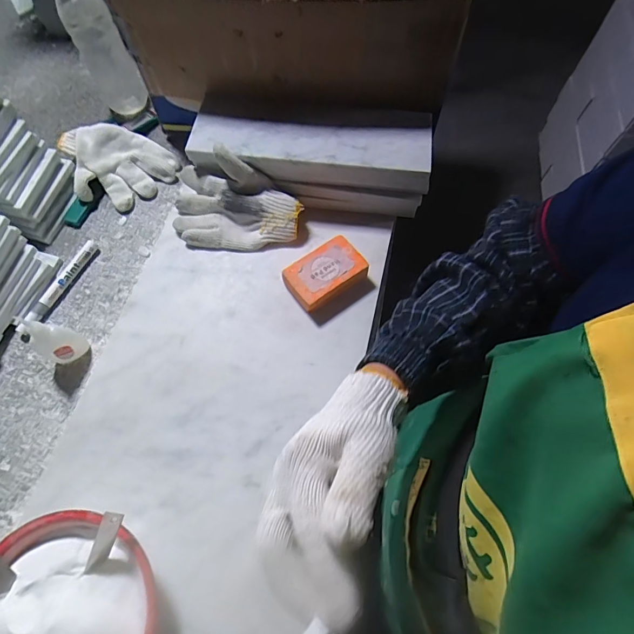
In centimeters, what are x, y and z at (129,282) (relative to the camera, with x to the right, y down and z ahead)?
(-24.7, -4.5, 53.7)

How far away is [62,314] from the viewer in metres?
0.517

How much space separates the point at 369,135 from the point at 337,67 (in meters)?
0.120

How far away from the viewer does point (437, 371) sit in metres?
0.311

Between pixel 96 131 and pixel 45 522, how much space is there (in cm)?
50.7

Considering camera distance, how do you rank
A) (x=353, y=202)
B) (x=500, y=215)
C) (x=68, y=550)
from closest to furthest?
(x=500, y=215) → (x=68, y=550) → (x=353, y=202)

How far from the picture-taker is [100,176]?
0.581 meters

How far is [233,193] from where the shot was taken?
0.519 meters

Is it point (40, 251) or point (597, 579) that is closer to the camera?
point (597, 579)

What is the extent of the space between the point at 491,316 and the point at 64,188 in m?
0.589

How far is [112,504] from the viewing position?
1.350 ft

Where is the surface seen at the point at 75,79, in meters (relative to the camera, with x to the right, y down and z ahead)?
(-0.417, -0.411, 0.704)

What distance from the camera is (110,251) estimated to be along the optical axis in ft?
1.825

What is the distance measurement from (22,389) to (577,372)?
1.817ft

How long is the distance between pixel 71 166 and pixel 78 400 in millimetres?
336

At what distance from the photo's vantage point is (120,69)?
0.597 m

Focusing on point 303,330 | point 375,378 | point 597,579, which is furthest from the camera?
point 303,330

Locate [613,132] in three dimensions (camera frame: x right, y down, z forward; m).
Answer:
(0.887, -0.553, 1.220)

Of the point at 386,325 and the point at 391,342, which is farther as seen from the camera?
the point at 386,325

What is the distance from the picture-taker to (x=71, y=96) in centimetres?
68.8

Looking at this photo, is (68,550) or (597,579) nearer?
(597,579)

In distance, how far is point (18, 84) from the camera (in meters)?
0.690

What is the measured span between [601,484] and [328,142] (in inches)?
17.92
